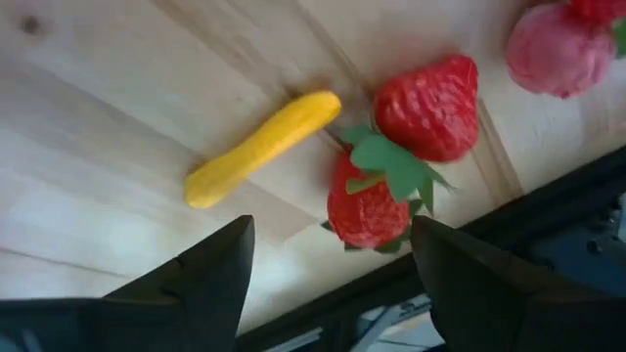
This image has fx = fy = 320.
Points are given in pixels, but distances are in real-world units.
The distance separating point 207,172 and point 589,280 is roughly 17.5 centimeters.
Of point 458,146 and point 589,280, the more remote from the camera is point 589,280.
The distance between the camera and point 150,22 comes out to 7.8 centimeters.
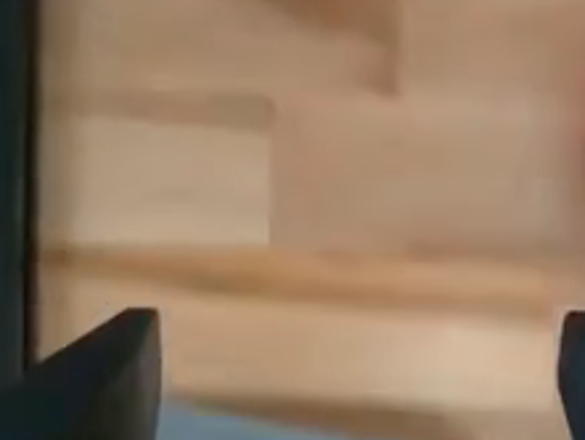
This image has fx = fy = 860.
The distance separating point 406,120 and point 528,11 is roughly 4.6 centimeters.
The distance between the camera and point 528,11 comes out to 24.0 centimeters.
